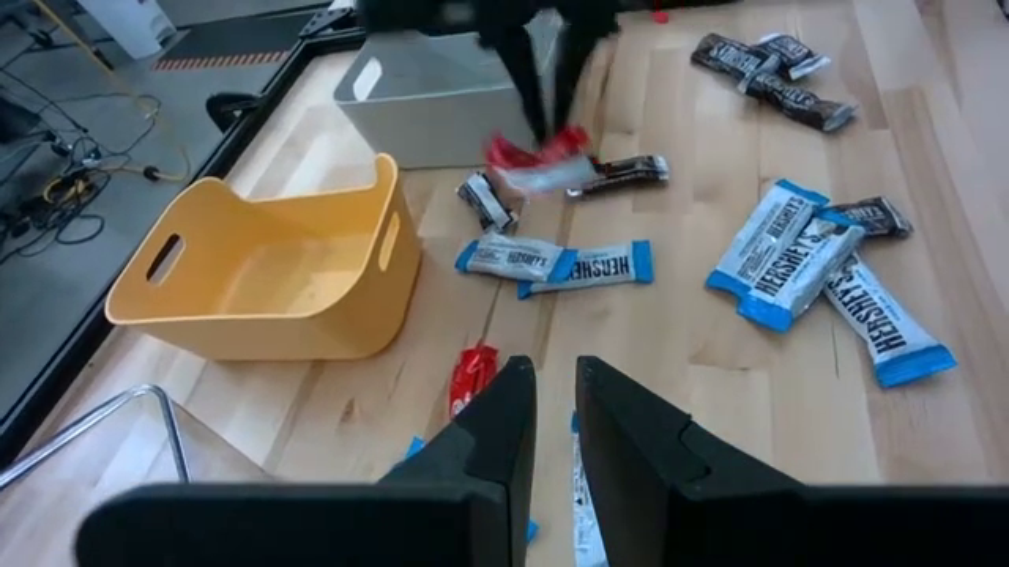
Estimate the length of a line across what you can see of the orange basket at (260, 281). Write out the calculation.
Physical size: about 21.8 cm
Opposite edges: (111, 291), (420, 249)
Size in the image = sqrt((420 - 111)^2 + (291 - 249)^2) = 312 px
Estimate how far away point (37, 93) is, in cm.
297.8
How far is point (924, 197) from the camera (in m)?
0.325
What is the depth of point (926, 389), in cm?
25.9
